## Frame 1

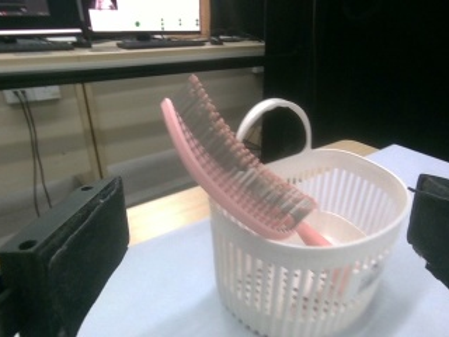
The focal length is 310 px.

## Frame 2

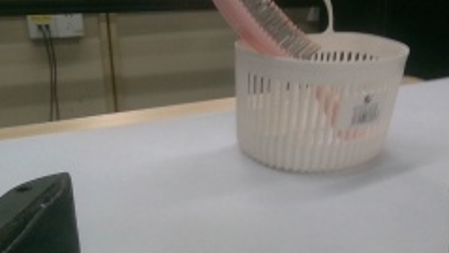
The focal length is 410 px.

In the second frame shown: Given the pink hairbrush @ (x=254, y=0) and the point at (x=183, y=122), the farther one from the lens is the point at (x=183, y=122).
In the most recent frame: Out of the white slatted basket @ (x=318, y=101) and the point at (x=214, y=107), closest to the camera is the white slatted basket @ (x=318, y=101).
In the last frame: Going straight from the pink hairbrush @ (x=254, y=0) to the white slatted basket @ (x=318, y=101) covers 0.1 meters.
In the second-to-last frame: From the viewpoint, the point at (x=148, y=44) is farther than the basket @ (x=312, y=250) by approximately 1.3 meters.
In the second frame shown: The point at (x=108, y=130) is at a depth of 0.4 meters.
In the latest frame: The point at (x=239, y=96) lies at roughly 0.4 meters from the camera.
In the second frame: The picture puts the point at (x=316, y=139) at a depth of 0.3 meters.
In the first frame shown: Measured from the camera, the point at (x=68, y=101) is 1.2 meters away.
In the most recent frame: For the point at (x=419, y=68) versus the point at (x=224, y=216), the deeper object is the point at (x=419, y=68).
